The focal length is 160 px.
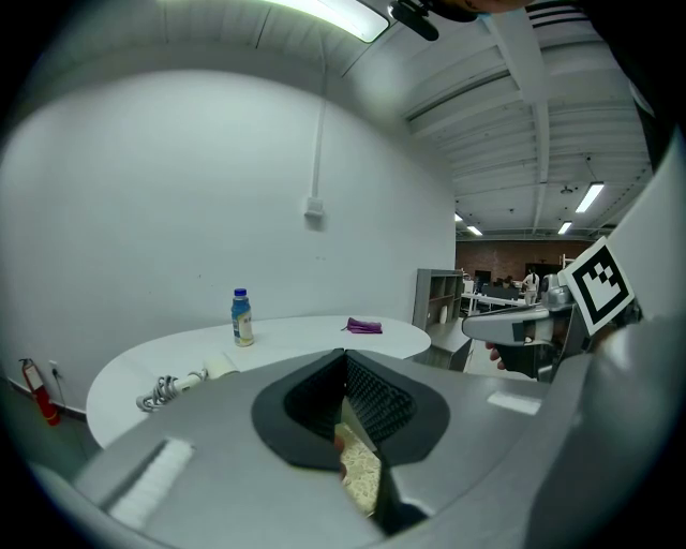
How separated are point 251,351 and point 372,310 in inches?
33.55

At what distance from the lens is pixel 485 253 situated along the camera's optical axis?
4.558m

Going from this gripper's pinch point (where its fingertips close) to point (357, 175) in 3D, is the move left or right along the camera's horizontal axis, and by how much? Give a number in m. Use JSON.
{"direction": "right", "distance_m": 0.090}

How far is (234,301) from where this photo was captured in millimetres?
481

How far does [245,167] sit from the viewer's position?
640 millimetres

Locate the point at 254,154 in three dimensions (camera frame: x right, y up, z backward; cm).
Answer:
(-44.7, 59.2, -65.3)

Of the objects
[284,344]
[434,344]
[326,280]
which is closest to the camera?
[284,344]

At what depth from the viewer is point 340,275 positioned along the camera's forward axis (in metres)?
0.981

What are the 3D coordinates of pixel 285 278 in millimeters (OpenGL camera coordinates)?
(-294, -33, -802)

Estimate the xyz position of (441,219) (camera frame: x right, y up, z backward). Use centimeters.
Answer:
(116.2, 62.4, -169.9)

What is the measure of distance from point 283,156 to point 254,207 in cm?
33.1

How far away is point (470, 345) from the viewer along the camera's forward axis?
4.472ft

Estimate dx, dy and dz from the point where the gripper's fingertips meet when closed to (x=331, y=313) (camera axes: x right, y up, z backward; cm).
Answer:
(-7.7, -20.2, -85.5)

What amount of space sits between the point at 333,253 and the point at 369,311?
0.498m

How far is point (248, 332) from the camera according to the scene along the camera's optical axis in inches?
19.60

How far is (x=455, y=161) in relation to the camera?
2.136 metres

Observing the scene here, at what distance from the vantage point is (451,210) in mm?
1894

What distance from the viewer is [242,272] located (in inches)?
27.09

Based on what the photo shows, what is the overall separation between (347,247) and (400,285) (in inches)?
24.16

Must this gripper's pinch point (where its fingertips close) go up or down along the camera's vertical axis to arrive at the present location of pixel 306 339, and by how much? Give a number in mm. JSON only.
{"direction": "down", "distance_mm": 215}

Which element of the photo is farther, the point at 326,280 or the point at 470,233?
the point at 470,233

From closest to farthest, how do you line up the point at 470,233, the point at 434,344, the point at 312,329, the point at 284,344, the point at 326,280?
the point at 284,344 < the point at 312,329 < the point at 326,280 < the point at 434,344 < the point at 470,233

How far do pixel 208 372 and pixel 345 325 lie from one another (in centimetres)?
60.2

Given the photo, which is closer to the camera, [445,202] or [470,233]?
[445,202]

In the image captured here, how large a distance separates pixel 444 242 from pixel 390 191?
3.514ft

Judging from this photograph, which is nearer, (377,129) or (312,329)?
(312,329)

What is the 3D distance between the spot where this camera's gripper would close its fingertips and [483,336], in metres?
0.150
